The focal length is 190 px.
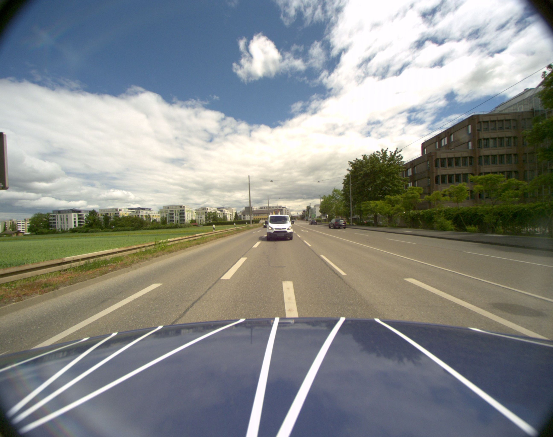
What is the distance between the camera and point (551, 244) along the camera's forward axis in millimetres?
9510

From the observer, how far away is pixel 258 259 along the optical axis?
27.3ft

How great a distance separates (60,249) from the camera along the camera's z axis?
21.8 m

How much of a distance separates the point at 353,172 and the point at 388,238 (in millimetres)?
28354

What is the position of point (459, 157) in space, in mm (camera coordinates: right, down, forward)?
(32560, -11237, 34766)

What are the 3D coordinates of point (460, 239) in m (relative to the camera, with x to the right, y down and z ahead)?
(11.89, 1.22, 12.62)

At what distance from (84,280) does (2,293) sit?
48.9 inches

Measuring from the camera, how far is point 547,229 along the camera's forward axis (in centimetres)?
1265

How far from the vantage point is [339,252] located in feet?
31.4

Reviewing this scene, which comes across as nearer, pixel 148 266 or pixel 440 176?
pixel 148 266

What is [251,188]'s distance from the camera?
125ft

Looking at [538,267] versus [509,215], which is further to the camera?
[509,215]

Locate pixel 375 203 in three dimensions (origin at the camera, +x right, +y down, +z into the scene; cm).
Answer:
(1607, -283, 3183)

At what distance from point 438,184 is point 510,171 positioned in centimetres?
1229

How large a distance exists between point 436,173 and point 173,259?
4342 centimetres

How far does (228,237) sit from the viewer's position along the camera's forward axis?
17.8m

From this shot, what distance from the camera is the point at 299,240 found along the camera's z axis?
15.4m

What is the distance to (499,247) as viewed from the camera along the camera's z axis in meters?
9.91

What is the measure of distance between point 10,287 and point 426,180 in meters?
47.9

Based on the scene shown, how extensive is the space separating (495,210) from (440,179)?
27018 millimetres

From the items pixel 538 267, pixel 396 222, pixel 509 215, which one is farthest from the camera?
pixel 396 222

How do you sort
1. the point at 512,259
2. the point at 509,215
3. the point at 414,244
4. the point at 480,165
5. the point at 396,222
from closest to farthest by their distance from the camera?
the point at 512,259, the point at 414,244, the point at 509,215, the point at 396,222, the point at 480,165

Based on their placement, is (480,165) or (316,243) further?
(480,165)
